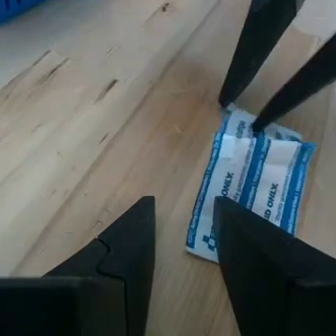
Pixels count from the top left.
In the plane normal to the approach direction, the tool must move to align with the flat white blue-printed bandage packet at pixel <249, 189> by 0.026 meters to the right and 0.000 meters up.
The distance between the lens and the flat white blue-printed bandage packet at pixel <249, 189> is 0.127 meters.
